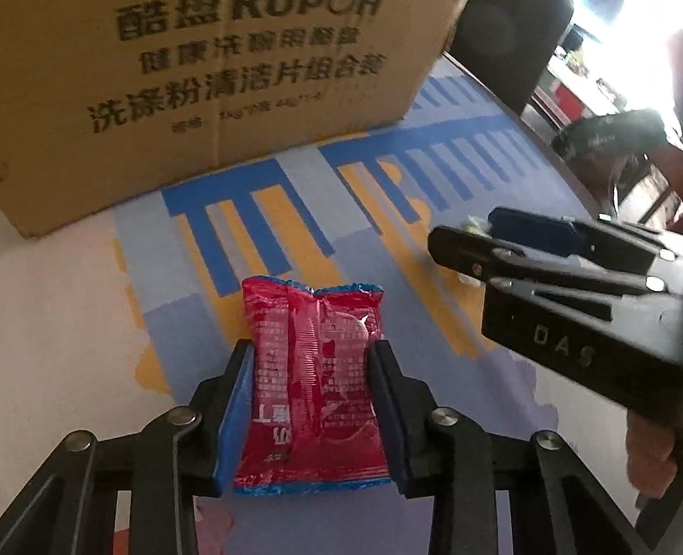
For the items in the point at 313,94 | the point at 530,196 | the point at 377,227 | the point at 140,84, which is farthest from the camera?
the point at 530,196

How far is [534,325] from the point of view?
0.094 metres

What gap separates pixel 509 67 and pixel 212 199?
1.997ft

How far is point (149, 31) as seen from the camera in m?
0.079

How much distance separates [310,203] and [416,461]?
0.130 metres

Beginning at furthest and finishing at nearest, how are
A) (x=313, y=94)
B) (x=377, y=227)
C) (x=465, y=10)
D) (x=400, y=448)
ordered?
(x=465, y=10)
(x=377, y=227)
(x=313, y=94)
(x=400, y=448)

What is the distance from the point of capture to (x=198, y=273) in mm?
140

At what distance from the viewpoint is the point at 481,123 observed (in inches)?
9.83

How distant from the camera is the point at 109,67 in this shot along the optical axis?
8.1 centimetres

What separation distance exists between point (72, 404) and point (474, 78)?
37.7 centimetres

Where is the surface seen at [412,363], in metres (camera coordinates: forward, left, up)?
(0.147, -0.030, -0.037)

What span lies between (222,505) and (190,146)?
144 millimetres

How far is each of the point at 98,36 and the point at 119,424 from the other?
13.2cm

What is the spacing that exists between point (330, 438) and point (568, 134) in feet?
1.879

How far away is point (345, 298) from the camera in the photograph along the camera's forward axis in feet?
0.427

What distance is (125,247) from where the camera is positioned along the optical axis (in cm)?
13.5

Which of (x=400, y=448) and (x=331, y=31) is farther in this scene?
(x=331, y=31)

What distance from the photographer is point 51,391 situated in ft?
0.328

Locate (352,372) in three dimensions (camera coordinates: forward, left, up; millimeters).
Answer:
(119, -4, -32)

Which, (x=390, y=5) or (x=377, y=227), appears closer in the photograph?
(x=390, y=5)

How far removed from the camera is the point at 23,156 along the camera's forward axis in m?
0.084

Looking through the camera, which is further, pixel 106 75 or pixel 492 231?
pixel 492 231

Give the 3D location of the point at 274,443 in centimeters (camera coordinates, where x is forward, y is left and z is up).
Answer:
(10.5, 2.1, -5.3)
